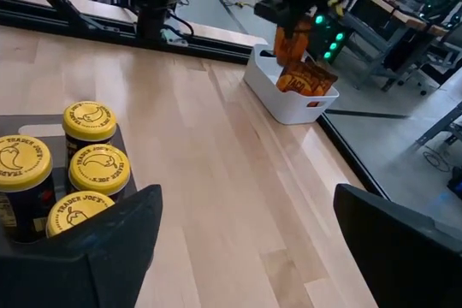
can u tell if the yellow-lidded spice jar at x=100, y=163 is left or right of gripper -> Easy: left.
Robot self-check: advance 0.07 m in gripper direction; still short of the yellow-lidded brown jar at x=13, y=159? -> Yes.
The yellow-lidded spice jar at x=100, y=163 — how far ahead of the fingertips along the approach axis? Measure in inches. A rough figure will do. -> I'd say 5 in.
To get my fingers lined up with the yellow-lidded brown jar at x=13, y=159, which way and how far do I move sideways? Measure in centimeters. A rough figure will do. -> Approximately 17 cm to the left.
